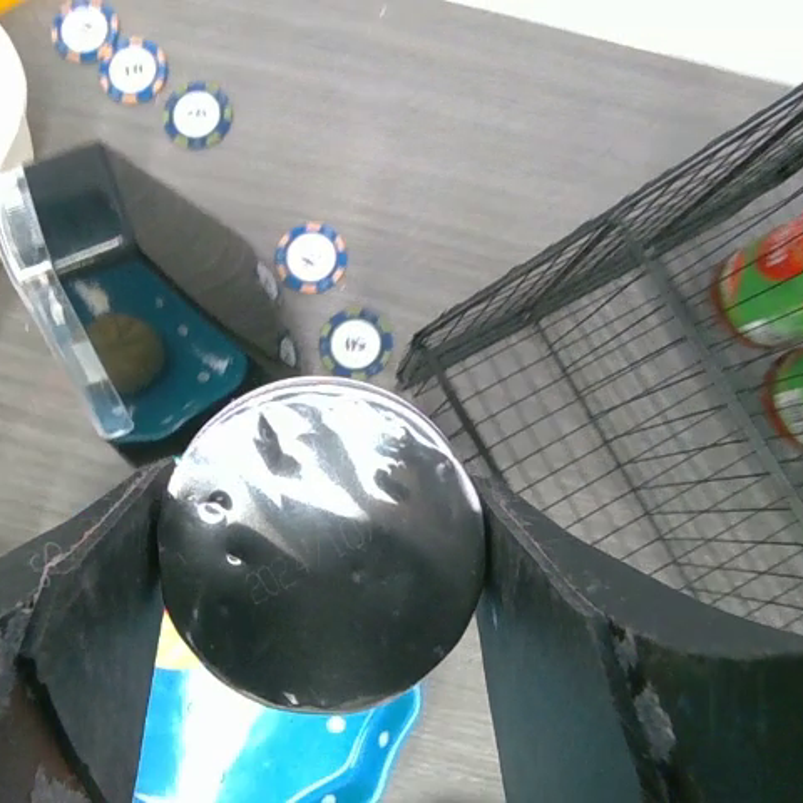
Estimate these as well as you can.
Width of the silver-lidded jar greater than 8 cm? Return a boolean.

false

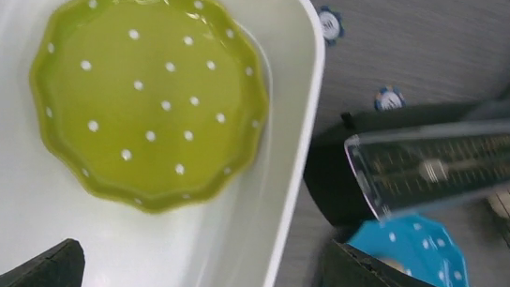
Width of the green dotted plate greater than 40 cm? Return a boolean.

false

